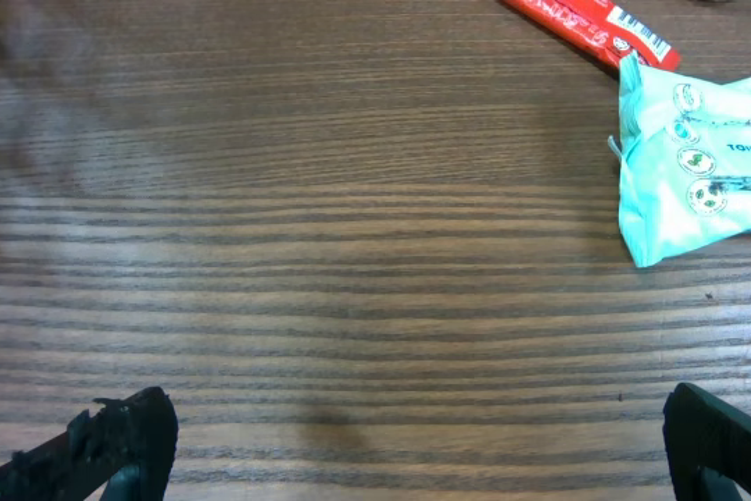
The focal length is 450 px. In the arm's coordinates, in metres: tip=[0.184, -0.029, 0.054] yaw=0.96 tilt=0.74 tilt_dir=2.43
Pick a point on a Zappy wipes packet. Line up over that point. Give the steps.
Zappy wipes packet: pixel (750, 150)
Spot straight below the gripper: (410, 399)
Gap right in the picture ~ 0.130 m
Gap up in the picture ~ 0.093 m
Picture right, in the arm's axes = (cos(yaw), sin(yaw)) = (cos(0.96), sin(0.96)) = (0.574, 0.819)
Picture up, in the arm's axes = (-sin(yaw), cos(yaw)) = (-0.819, 0.574)
Move = gap right * picture right + gap up * picture up = 0.130 * (0.574, 0.819) + 0.093 * (-0.819, 0.574) = (-0.002, 0.160) m
Goal = tip + move = (0.184, -0.029) + (-0.002, 0.160) = (0.182, 0.131) m
Length of the move = sqrt((-0.002)**2 + 0.160**2) = 0.160 m
Lined up before the move (within 0.02 m)? 0.160 >= 0.02, so no
